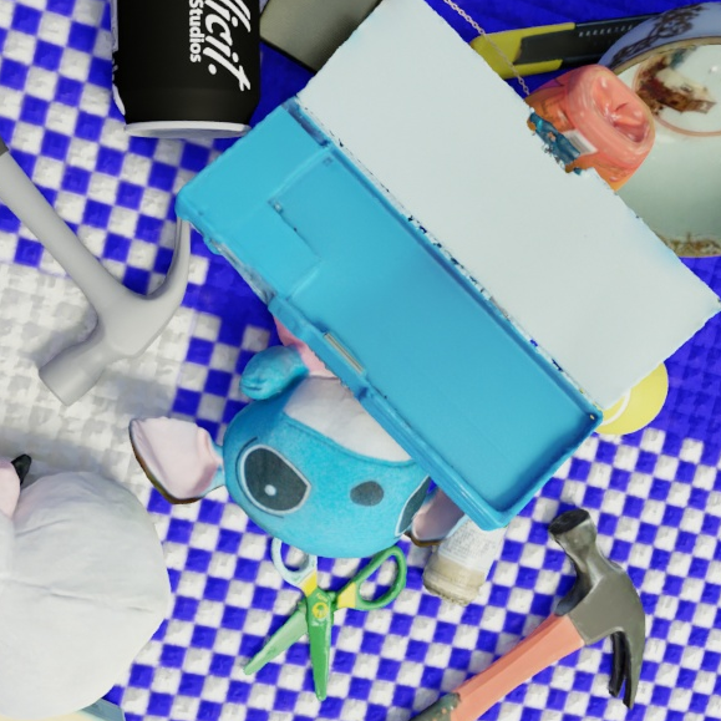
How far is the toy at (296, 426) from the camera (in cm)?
65.9
